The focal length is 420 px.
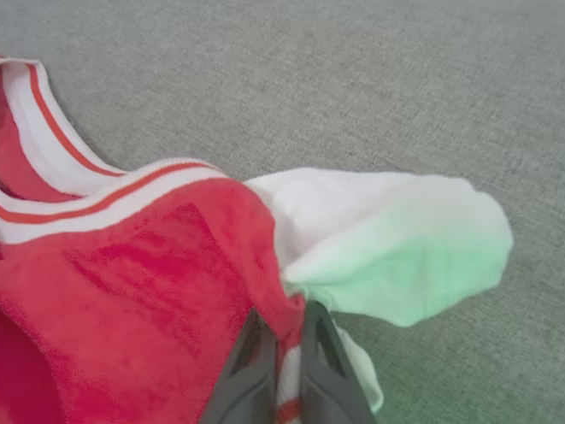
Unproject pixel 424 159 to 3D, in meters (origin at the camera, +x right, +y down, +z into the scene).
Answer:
(0.052, -0.019, 0.157)

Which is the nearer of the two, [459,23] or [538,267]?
[538,267]

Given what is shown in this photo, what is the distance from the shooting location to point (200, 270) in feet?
0.343

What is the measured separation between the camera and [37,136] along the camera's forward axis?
166mm

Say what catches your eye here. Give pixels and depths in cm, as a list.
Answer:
- garment (78, 274): 10.9 cm

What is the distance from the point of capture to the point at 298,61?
18.9cm

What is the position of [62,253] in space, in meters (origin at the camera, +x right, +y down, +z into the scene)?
(-0.058, 0.011, 0.113)

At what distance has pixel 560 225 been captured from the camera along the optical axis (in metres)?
0.140

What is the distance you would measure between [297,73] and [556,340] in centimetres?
13.7

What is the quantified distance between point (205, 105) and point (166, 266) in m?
0.093

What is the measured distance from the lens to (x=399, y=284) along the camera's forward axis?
9.4cm

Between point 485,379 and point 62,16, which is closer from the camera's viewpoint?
point 485,379

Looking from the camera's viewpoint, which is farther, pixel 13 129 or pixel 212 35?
pixel 212 35

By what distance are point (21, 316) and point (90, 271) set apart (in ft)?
0.064

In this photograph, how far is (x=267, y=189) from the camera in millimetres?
108

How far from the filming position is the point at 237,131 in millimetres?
170

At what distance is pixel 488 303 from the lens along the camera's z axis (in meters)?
0.128
